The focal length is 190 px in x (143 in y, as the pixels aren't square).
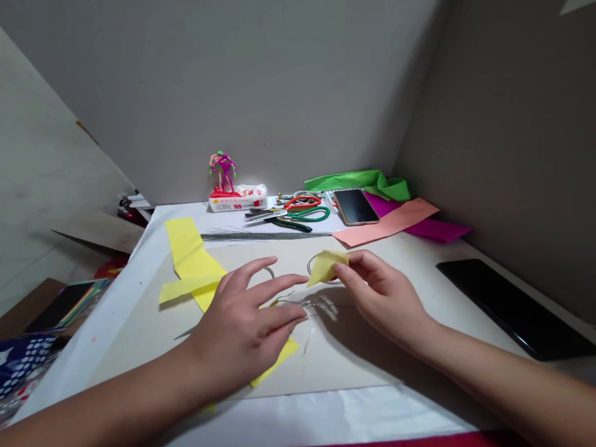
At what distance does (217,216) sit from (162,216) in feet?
0.571

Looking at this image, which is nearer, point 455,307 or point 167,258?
point 455,307

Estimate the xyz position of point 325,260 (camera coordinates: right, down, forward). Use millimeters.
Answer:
(31, 56, 227)

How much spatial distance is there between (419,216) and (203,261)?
1.569 ft

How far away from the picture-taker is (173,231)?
474 mm

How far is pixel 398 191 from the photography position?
1.683ft

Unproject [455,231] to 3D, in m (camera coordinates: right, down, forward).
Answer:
(0.301, 0.021, 0.400)

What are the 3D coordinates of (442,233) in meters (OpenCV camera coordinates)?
(0.279, 0.026, 0.402)

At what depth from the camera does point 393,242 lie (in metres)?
0.397

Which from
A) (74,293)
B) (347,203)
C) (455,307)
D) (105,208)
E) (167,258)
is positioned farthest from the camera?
(105,208)

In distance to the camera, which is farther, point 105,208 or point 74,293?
point 105,208

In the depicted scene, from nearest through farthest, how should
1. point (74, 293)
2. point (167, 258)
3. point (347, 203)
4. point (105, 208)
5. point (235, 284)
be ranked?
point (235, 284), point (167, 258), point (347, 203), point (74, 293), point (105, 208)

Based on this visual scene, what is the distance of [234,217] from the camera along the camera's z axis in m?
0.528

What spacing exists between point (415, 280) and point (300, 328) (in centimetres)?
20.5

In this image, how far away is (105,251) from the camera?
1.216 m

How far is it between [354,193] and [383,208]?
11.12 inches

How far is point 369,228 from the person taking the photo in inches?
17.64

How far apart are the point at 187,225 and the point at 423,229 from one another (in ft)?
1.837

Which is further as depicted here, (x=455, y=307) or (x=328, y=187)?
(x=328, y=187)

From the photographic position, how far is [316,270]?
22.7 cm

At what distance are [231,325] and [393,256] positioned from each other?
12.30 inches

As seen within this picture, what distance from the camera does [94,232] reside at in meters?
1.217

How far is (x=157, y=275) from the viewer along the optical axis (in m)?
0.345
